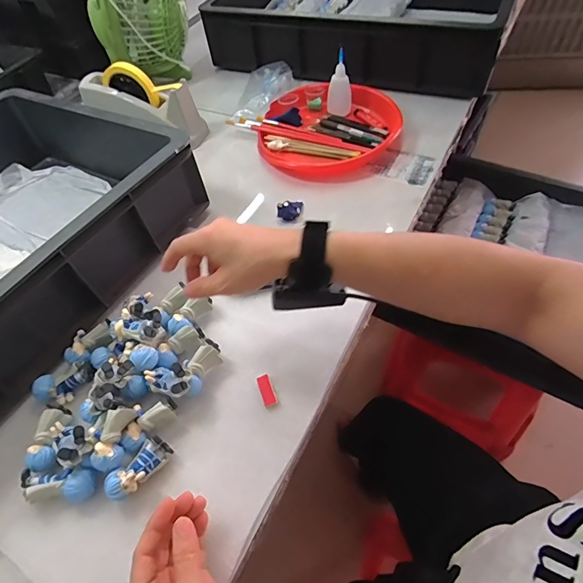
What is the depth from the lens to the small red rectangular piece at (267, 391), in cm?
42.0
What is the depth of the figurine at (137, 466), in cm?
37.5
